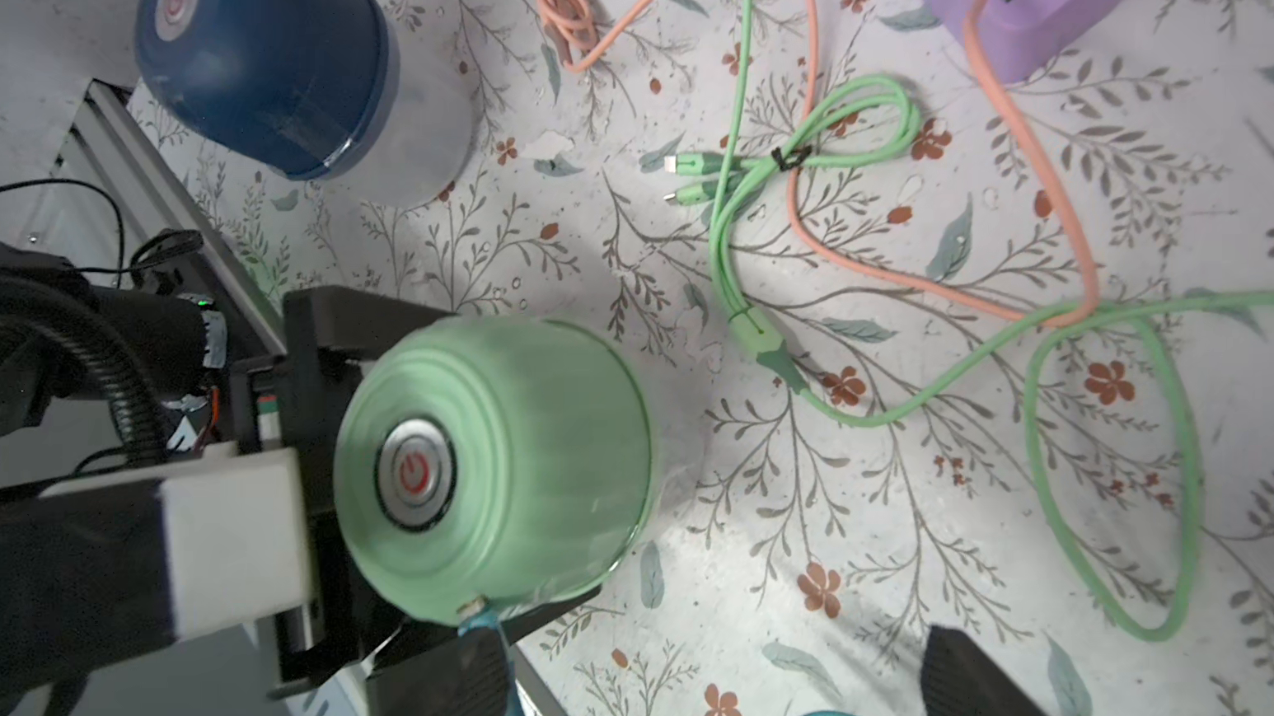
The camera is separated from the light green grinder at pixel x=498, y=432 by 13.1cm.
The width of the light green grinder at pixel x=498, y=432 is 8.6cm.
